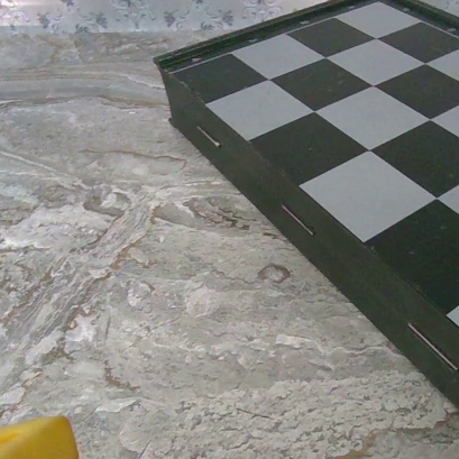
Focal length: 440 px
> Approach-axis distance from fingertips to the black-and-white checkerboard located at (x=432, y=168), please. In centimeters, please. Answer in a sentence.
The approach depth from the fingertips to the black-and-white checkerboard located at (x=432, y=168) is about 12.0 centimeters.
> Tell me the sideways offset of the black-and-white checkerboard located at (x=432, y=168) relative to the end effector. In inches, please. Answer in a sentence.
In the left-right direction, the black-and-white checkerboard located at (x=432, y=168) is displaced from the claw by 2.4 inches right.
